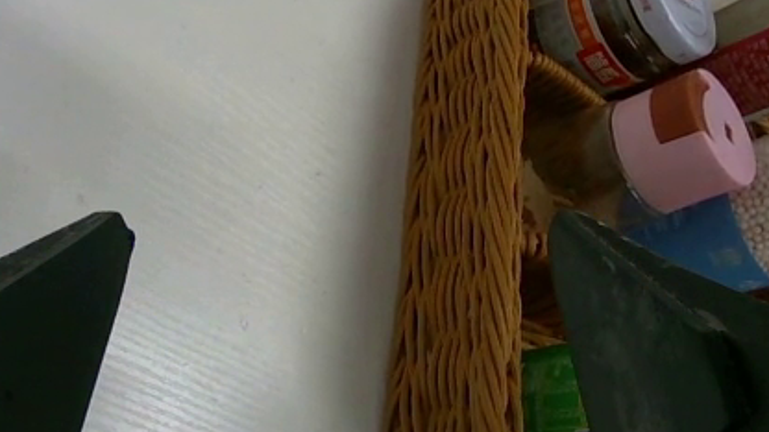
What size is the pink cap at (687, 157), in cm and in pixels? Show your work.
True size: about 4.4 cm
Edges: (658, 86), (705, 198)
Size in the image = sqrt((705 - 658)^2 + (198 - 86)^2) = 121 px
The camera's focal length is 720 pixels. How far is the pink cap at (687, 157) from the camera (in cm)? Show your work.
Distance from the camera = focal length * true size / size in the image = 720 * 4.4 / 121 = 26.2 cm
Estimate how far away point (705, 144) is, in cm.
25.0
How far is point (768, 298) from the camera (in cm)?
42.9
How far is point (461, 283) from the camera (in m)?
0.26
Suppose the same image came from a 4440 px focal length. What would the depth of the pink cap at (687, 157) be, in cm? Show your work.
Distance from the camera = focal length * true size / size in the image = 4440 * 4.4 / 121 = 161.5 cm
